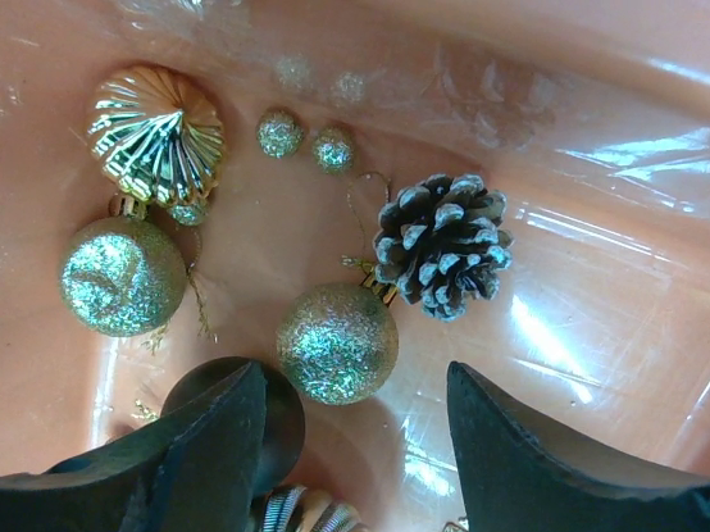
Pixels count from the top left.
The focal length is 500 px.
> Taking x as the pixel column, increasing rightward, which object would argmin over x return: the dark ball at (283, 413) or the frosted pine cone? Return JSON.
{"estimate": "the dark ball"}
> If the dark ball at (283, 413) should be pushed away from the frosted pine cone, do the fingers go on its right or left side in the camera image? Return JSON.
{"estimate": "right"}
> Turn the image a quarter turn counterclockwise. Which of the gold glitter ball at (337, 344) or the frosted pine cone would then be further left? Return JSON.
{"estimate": "the frosted pine cone"}
